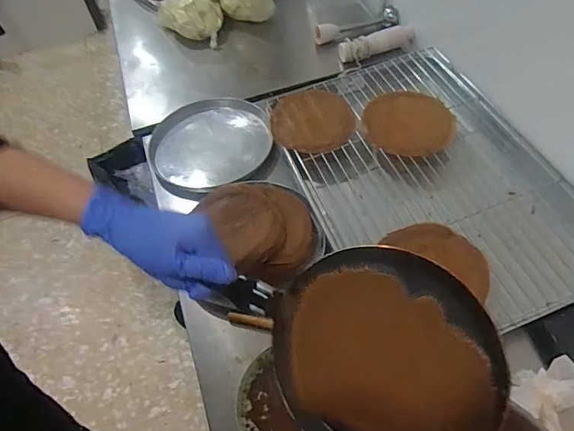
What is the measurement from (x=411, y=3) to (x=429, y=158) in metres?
0.482

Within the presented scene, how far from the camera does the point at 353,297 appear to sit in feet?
1.217

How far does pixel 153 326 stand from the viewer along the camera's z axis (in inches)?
57.73

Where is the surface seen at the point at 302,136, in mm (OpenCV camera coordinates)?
(31, -155, 859)

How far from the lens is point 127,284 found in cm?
156.2

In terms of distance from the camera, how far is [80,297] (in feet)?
5.110

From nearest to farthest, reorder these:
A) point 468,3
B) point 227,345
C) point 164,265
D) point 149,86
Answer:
point 164,265 < point 227,345 < point 468,3 < point 149,86

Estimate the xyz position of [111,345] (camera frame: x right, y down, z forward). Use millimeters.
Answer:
(-583, 431, 1455)

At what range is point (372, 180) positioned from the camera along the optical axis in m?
0.815

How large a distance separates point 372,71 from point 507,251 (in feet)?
1.533

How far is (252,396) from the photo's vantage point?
612mm

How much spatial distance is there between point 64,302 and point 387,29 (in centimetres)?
136.8

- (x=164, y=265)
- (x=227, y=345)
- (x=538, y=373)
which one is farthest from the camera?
(x=227, y=345)

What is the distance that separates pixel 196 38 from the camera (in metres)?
1.094

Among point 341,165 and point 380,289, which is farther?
point 341,165

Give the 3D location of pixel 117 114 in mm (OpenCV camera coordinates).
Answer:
(-774, -460, 2011)

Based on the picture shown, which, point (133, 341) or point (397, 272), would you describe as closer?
point (397, 272)

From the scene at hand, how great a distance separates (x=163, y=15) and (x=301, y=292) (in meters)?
0.995

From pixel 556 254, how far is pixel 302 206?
42.3 cm

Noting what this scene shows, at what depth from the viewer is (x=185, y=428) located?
1284 millimetres

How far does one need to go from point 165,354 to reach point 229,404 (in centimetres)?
86.3

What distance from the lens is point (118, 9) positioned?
118.4 centimetres

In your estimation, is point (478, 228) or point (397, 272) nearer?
point (397, 272)
